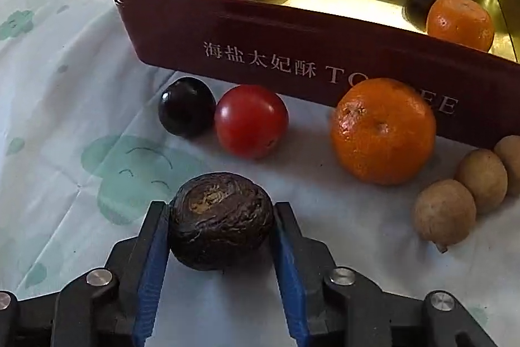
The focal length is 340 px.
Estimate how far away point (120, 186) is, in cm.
15.0
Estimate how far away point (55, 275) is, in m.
0.127
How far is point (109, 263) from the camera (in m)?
0.086
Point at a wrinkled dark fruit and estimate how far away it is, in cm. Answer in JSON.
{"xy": [220, 228], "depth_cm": 10.3}
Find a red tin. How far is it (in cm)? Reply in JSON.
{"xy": [278, 63], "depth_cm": 15.2}
